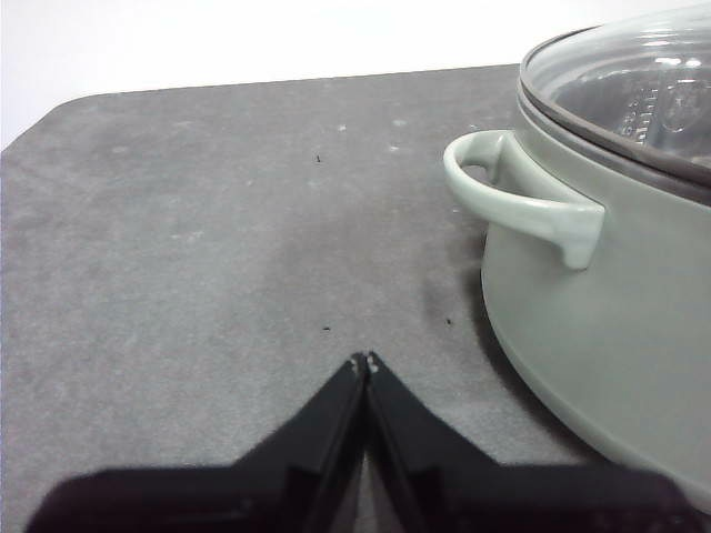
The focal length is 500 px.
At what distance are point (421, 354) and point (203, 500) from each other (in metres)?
0.235

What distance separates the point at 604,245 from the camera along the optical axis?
17.3 cm

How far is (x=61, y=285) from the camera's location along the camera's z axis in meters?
0.347

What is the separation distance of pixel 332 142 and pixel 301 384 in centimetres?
33.2

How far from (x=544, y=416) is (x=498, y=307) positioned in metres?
0.057

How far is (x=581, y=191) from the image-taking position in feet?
0.571

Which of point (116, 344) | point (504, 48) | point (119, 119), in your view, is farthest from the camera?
point (504, 48)

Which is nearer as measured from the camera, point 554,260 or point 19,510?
point 554,260

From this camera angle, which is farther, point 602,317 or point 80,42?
point 80,42

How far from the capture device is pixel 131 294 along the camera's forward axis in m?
0.336

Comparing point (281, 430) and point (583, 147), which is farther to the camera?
point (583, 147)

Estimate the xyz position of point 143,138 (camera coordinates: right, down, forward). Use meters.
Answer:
(-0.247, -0.145, 0.570)

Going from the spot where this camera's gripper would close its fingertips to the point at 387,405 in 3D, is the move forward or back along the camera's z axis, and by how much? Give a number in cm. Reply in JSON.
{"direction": "back", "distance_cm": 3.4}

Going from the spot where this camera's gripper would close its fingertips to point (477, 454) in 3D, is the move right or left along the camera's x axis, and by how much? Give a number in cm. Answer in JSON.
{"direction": "right", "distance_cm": 1.8}

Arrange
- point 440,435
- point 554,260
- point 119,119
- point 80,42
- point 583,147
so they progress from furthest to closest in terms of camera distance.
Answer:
point 80,42
point 119,119
point 554,260
point 583,147
point 440,435

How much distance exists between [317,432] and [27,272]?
1.178 feet

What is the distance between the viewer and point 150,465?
0.763 ft

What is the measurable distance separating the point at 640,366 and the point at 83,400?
0.856 feet

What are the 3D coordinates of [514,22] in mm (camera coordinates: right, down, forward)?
(220, -356, 738)

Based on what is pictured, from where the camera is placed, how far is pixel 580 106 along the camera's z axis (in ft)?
0.893

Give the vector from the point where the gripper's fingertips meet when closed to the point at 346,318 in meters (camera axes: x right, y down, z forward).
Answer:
(-0.011, 0.004, 0.176)

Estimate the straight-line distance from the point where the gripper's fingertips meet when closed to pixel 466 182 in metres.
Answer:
0.084

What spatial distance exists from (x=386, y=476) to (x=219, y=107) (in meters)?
0.634

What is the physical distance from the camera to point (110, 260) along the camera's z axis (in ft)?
1.216

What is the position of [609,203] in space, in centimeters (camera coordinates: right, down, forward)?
(8.1, -2.1, 16.7)

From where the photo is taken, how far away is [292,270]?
351 millimetres

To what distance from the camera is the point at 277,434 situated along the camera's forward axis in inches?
3.49
